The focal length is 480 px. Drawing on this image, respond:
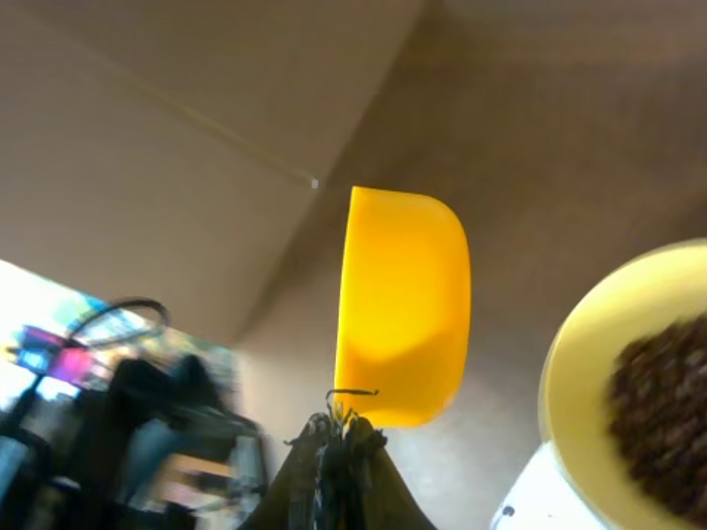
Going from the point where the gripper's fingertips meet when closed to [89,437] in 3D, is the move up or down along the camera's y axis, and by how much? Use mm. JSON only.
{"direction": "down", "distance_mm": 54}

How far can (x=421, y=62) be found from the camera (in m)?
0.776

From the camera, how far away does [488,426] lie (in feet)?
1.180

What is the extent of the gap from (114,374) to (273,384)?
491mm

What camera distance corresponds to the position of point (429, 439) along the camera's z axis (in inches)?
16.03

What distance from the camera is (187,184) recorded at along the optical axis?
0.881 meters

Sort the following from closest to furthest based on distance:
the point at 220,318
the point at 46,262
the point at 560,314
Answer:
the point at 560,314, the point at 46,262, the point at 220,318

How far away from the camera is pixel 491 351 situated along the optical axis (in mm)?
391

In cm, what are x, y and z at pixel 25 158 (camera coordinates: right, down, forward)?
(-55.6, -18.1, 79.3)

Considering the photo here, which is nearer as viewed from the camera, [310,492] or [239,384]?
[310,492]

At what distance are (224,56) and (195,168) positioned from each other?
0.666 feet

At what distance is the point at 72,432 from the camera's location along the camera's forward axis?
9.51 inches

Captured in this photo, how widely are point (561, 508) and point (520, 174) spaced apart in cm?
29.2

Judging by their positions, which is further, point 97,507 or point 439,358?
point 97,507

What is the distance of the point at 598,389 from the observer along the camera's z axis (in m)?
0.237

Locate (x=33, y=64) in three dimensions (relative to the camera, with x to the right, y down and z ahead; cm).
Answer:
(-51.4, -32.3, 74.9)

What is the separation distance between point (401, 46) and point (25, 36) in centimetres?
62.7

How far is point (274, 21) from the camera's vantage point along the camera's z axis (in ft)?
2.698

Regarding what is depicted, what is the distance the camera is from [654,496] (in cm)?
20.4

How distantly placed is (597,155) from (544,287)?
0.116 metres

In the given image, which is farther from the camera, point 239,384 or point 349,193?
point 239,384

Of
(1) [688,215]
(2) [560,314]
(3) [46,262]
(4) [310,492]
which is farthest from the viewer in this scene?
(3) [46,262]

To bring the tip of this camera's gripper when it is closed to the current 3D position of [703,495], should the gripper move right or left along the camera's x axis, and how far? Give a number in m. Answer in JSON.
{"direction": "right", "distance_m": 0.142}

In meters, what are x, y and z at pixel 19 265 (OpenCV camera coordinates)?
(-0.608, 0.001, 0.852)

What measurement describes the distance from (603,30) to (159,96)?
2.240 ft

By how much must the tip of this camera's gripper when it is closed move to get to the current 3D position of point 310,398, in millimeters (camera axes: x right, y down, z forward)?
(-55, 138, 525)

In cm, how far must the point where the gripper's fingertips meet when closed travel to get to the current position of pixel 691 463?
18.4
